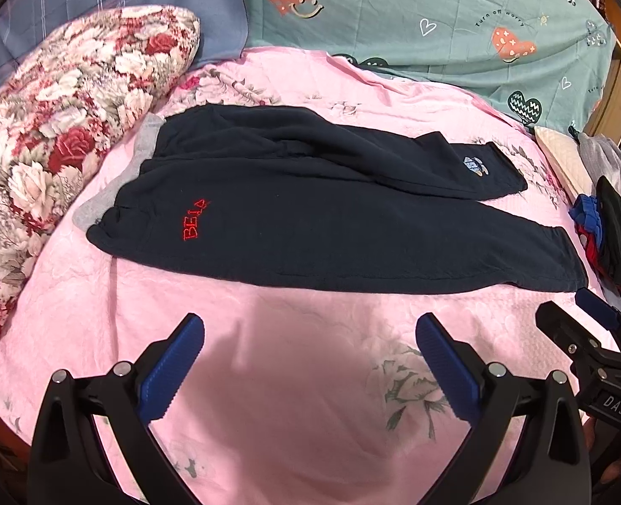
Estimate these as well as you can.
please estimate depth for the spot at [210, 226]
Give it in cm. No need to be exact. 23 cm
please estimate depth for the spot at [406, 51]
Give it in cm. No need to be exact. 47 cm
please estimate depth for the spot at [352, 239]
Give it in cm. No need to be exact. 24 cm
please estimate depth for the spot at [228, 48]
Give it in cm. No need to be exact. 43 cm
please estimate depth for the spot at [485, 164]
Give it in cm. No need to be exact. 37 cm
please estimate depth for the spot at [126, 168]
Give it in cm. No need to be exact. 26 cm
